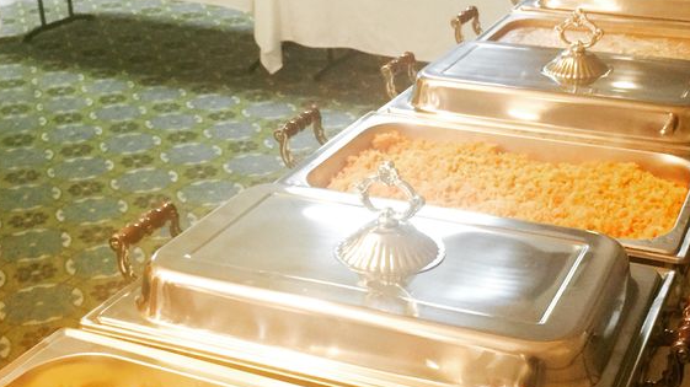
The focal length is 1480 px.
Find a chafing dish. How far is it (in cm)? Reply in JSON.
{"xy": [545, 151], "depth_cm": 198.3}
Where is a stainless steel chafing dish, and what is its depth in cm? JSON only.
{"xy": [428, 322], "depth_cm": 154.0}
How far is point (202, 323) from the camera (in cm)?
160.6
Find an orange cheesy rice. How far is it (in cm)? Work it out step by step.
Location: (525, 184)
Edge pixels: (348, 157), (680, 209)
Apparent size = sqrt((680 - 348)**2 + (209 - 157)**2) = 336 px
True size ~ 43.3 cm
Depth = focal length * true size / apparent size = 1480 * 43.3 / 336 = 190.7 cm
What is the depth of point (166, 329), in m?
1.608
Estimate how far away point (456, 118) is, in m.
2.048
